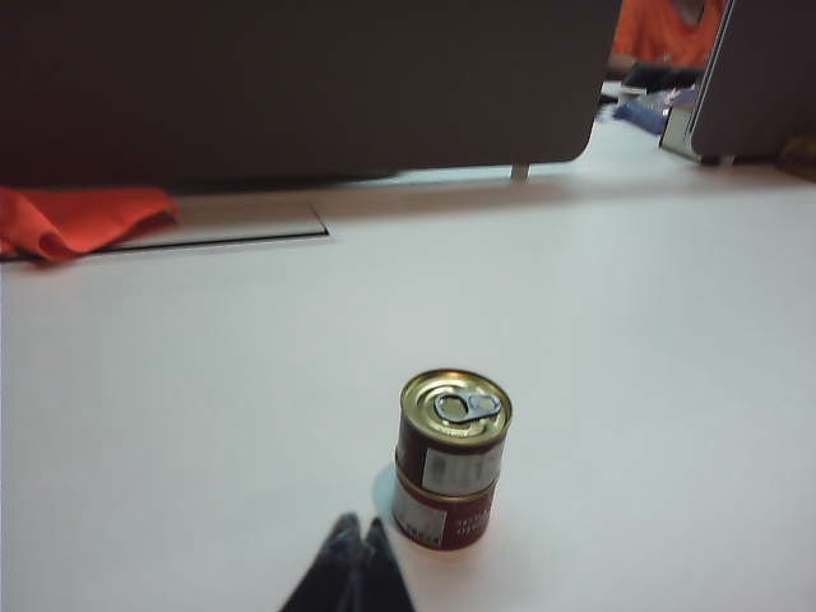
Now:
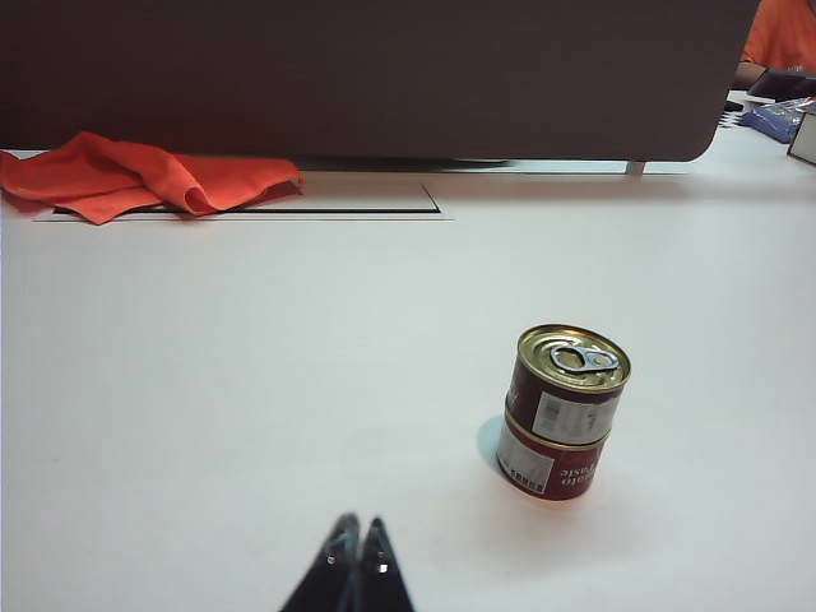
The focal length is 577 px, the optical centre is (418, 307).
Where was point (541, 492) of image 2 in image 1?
[437, 545]
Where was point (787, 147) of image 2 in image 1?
[659, 138]
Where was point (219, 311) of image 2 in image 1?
[82, 376]
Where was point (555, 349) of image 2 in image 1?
[439, 398]
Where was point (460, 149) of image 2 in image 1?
[346, 165]
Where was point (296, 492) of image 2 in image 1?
[173, 587]
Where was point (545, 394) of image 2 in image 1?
[430, 451]
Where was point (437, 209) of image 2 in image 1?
[326, 231]
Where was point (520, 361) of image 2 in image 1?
[405, 417]
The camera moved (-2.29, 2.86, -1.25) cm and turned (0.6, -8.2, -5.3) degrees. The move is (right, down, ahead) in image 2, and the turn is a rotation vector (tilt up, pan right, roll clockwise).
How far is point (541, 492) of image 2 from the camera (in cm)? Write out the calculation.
Match in image 1: (437, 545)
Lens distortion: small
With the camera's turn undone = (437, 545) rotated by (-0.6, 8.2, 5.3) degrees = (498, 560)
Disparity in y = 560 - 492 = 68 px
Pixels from centre = 560 - 307 = 253 px
Depth = (focal length * move down - pixels from centre * move ahead) / disparity = (577 * 2.86 - 253 * (-1.25)) / 68 = (1650.22 - (-316.25)) / 68 = 1966.47 / 68 = 28.9 cm
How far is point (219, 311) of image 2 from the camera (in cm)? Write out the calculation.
Match in image 1: (82, 376)
Lens distortion: small
With the camera's turn undone = (82, 376) rotated by (-0.6, 8.2, 5.3) degrees = (180, 352)
Disparity in y = 352 - 311 = 41 px
Pixels from centre = 352 - 307 = 45 px
Depth = (focal length * move down - pixels from centre * move ahead) / disparity = (577 * 2.86 - 45 * (-1.25)) / 41 = (1650.22 - (-56.25)) / 41 = 1706.47 / 41 = 41.6 cm
